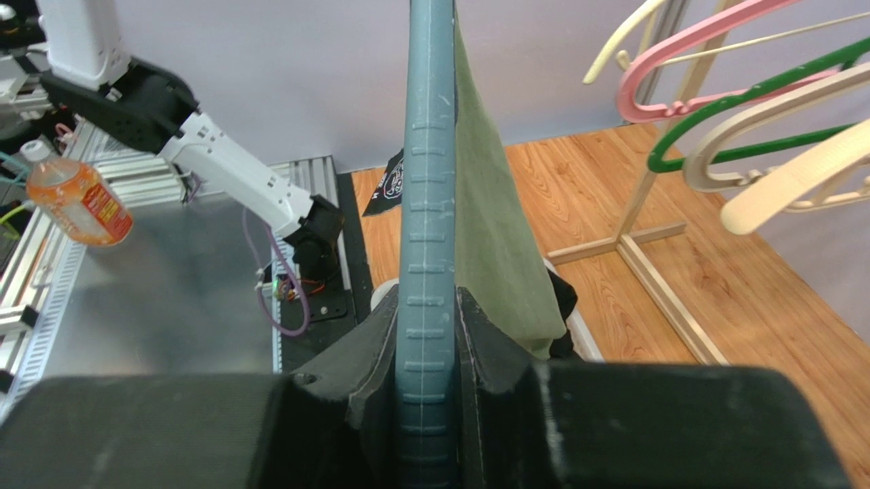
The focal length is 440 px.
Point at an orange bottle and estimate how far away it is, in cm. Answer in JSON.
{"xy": [77, 199], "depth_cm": 70.5}
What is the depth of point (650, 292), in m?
0.711
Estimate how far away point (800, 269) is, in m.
0.730
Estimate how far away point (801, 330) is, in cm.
66.9
